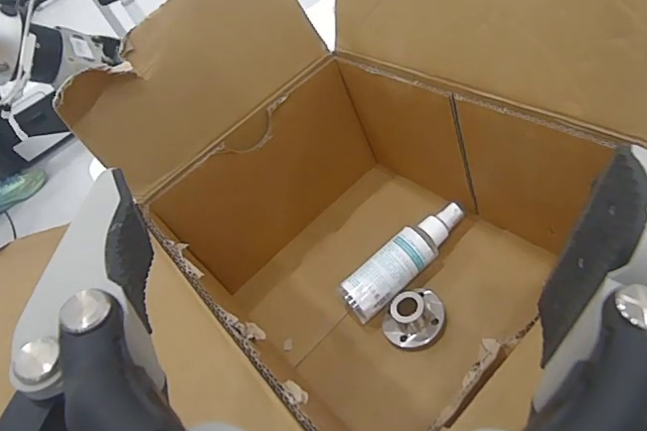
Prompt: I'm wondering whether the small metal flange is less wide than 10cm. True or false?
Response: true

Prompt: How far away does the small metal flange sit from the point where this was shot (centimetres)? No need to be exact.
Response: ~39cm

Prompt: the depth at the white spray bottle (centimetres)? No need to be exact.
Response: ~42cm

